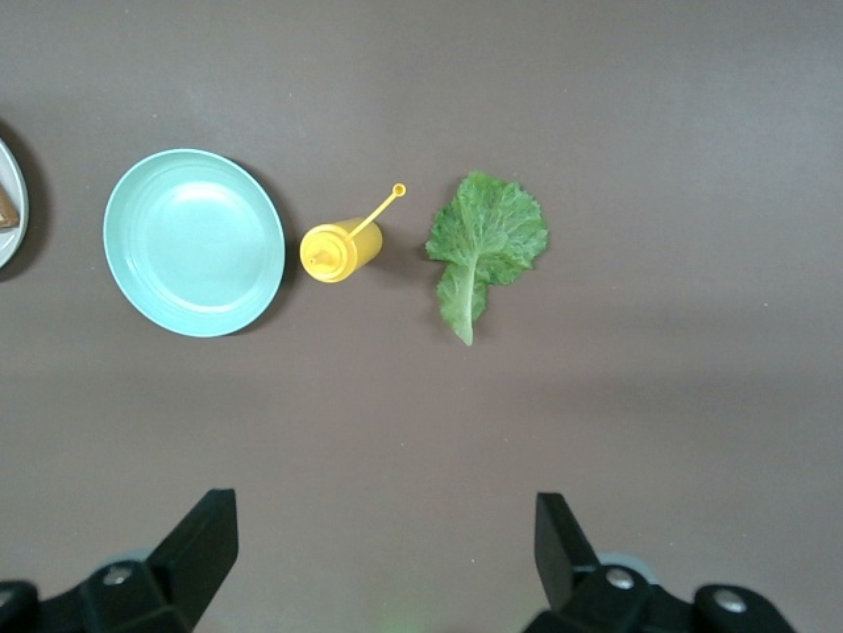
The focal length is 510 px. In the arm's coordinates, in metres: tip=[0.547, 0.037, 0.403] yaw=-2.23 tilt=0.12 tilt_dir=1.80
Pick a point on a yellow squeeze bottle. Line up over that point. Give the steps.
Yellow squeeze bottle: at (335, 249)
Spot straight below the gripper: (438, 300)
Error right in the image ≈ -0.075 m
Error up in the image ≈ 0.063 m
Image right, in the arm's axes = (cos(yaw), sin(yaw)) = (cos(-2.23), sin(-2.23)) = (-0.612, -0.790)
Image up, in the arm's axes = (-sin(yaw), cos(yaw)) = (0.790, -0.612)
Move = error right · image right + error up · image up = -0.075 · (-0.612, -0.790) + 0.063 · (0.790, -0.612) = (0.096, 0.021) m
Target = tip + move = (0.547, 0.037) + (0.096, 0.021) = (0.643, 0.058) m
Length of the move = √(0.096² + 0.021²) = 0.098 m
Lined up before moving (within 0.02 m)? 0.098 ≥ 0.02, so no
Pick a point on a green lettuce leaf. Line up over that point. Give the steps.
Green lettuce leaf: at (490, 234)
Spot straight below the gripper: (438, 300)
Error right in the image ≈ 0.053 m
Error up in the image ≈ 0.069 m
Image right, in the arm's axes = (cos(yaw), sin(yaw)) = (cos(-2.23), sin(-2.23)) = (-0.612, -0.790)
Image up, in the arm's axes = (-sin(yaw), cos(yaw)) = (0.790, -0.612)
Move = error right · image right + error up · image up = 0.053 · (-0.612, -0.790) + 0.069 · (0.790, -0.612) = (0.022, -0.084) m
Target = tip + move = (0.547, 0.037) + (0.022, -0.084) = (0.569, -0.047) m
Length of the move = √(0.022² + (-0.084)²) = 0.087 m
Lined up before moving (within 0.02 m)? 0.087 ≥ 0.02, so no
